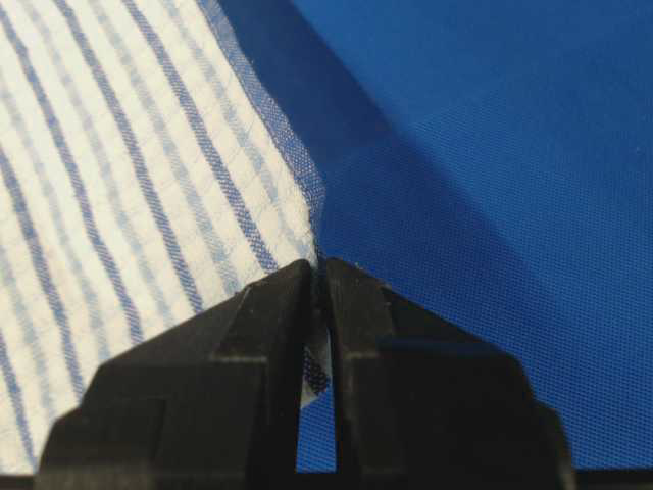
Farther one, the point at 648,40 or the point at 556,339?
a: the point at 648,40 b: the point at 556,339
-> a
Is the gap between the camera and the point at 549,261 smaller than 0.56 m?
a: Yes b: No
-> a
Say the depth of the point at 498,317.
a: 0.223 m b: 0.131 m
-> a
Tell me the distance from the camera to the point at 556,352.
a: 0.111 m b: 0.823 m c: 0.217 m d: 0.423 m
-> c
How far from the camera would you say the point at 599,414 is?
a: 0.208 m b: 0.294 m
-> a
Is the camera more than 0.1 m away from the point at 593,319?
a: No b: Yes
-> b
